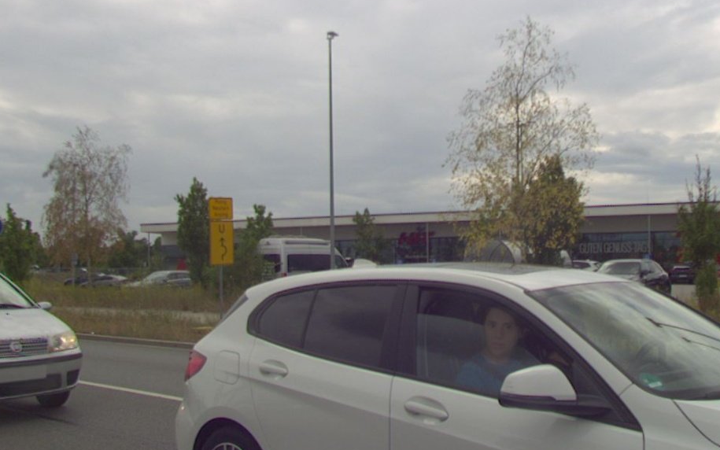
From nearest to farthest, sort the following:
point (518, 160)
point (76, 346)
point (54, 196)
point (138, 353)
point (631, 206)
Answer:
1. point (76, 346)
2. point (138, 353)
3. point (518, 160)
4. point (54, 196)
5. point (631, 206)

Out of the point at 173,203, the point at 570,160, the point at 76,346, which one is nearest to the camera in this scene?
the point at 76,346

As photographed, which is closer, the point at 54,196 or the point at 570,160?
the point at 570,160

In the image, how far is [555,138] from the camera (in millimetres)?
18522

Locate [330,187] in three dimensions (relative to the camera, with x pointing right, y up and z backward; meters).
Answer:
(-1.14, 1.43, -30.94)

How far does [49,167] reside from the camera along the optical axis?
97.8 feet

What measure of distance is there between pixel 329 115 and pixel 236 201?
1552cm

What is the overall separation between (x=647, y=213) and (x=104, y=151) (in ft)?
152

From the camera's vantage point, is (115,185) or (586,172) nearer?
(586,172)

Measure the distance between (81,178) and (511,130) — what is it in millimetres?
16982

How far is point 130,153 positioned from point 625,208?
44933 mm

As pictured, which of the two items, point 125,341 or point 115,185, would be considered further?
point 115,185

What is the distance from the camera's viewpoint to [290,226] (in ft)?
249

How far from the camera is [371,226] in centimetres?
7158

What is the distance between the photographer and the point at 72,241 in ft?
95.2

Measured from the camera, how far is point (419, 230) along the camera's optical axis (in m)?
75.5

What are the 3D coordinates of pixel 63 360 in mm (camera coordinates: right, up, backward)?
(-2789, -1246, -7480)

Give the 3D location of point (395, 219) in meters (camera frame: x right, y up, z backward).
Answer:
(3.34, 0.51, -71.72)

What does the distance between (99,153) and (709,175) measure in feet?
70.7

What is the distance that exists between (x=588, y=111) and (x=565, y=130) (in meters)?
1.28

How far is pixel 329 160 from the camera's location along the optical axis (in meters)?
30.8

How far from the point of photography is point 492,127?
1914cm

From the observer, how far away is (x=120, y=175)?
30.7 m
